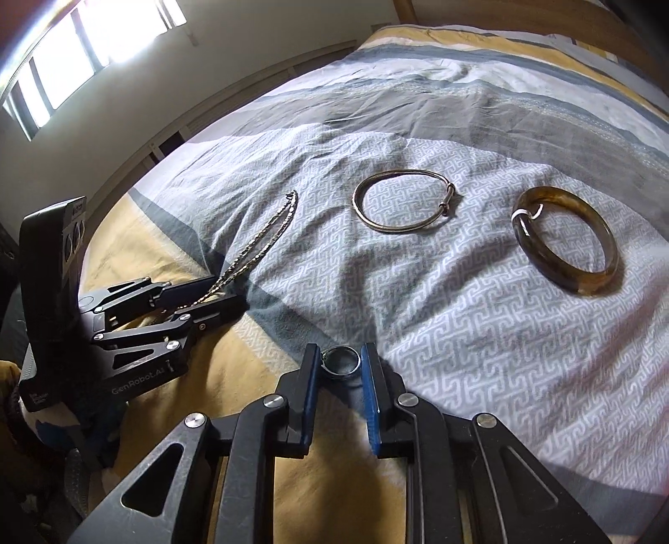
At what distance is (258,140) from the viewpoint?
310mm

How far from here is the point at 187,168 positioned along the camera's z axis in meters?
0.363

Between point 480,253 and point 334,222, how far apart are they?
90mm

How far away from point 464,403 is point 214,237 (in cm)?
20.2

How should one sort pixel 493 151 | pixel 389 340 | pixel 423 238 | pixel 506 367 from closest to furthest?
pixel 506 367, pixel 389 340, pixel 423 238, pixel 493 151

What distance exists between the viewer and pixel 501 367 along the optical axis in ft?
0.274

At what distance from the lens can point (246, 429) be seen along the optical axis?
6.2cm

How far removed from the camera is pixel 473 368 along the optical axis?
88mm

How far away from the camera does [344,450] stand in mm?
86

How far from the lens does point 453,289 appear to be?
0.109m

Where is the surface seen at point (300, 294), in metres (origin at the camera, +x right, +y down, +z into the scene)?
(-0.022, 0.005, 0.137)

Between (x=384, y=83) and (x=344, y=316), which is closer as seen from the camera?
(x=344, y=316)

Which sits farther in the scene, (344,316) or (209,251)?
(209,251)

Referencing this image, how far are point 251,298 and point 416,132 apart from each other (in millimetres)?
202

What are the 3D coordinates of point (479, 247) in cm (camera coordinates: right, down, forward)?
(7.1, -2.0, 11.7)

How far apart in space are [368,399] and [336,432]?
2.4 cm

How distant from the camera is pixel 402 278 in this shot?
12.2 cm

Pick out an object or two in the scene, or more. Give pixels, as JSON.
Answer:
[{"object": "brown stone bangle", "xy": [564, 240]}, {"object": "small silver ring", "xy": [342, 362]}, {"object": "thin metal bangle", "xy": [403, 201]}]
